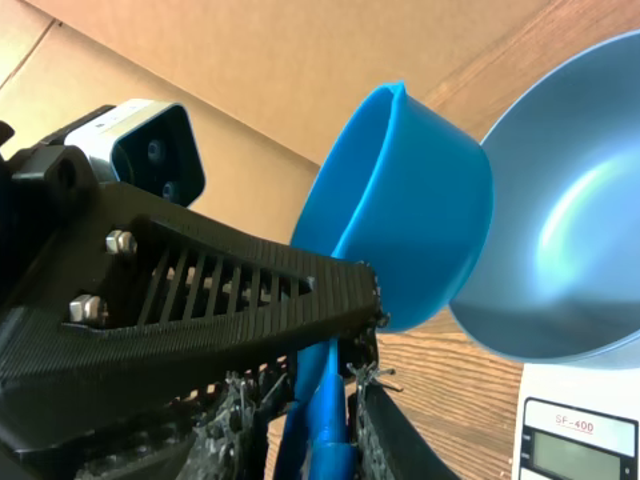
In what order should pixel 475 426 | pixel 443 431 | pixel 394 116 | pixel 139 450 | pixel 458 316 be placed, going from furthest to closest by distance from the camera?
pixel 443 431, pixel 475 426, pixel 458 316, pixel 394 116, pixel 139 450

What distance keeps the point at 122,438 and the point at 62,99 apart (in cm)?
96.7

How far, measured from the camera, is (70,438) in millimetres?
78

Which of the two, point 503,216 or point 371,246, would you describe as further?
point 503,216

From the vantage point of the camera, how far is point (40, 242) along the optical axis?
0.098 m

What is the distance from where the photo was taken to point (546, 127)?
0.864ft

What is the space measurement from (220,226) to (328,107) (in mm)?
684

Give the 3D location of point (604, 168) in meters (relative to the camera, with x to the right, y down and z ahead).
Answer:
(0.170, -0.043, 0.258)

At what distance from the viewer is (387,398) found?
3.09 inches

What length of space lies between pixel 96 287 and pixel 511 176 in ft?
0.865

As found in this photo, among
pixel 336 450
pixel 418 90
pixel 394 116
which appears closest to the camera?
pixel 336 450

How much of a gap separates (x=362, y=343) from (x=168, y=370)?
0.148ft

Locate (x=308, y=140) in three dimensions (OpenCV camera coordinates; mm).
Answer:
(-22, -200, 869)

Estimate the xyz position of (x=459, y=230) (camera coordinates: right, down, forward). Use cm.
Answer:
(4.1, -0.3, 12.7)

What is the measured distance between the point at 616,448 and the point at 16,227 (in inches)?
10.61

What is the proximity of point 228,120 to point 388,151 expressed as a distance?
913mm

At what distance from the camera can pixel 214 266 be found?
0.359 ft

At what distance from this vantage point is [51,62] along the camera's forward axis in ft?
2.866

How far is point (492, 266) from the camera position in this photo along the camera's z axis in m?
0.277

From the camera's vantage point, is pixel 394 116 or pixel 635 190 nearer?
pixel 394 116

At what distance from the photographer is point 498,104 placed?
46.6 cm

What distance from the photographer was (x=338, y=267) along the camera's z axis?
0.105m

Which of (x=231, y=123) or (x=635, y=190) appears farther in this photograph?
(x=231, y=123)
